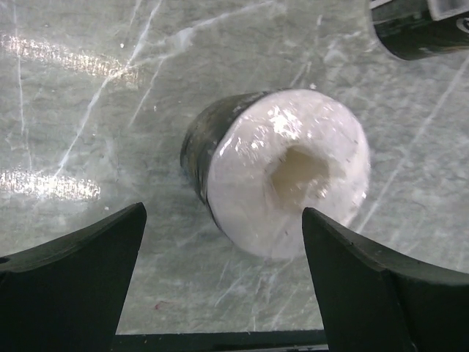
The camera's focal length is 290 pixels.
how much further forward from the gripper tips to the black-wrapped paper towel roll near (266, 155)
2.2 cm in the pointing direction.

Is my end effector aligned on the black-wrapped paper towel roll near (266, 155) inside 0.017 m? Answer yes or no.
no

